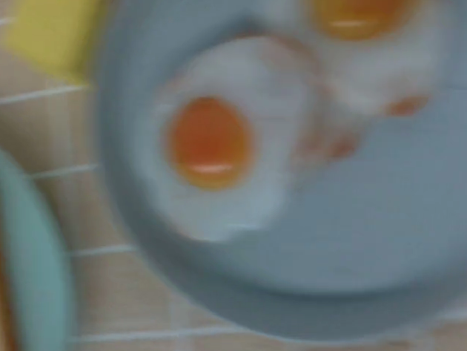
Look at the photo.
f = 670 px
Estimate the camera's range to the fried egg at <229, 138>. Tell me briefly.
Its depth is about 0.275 metres.
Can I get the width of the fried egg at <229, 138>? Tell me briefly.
0.090 metres
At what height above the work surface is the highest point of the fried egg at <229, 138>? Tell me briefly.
It reaches 0.022 metres.
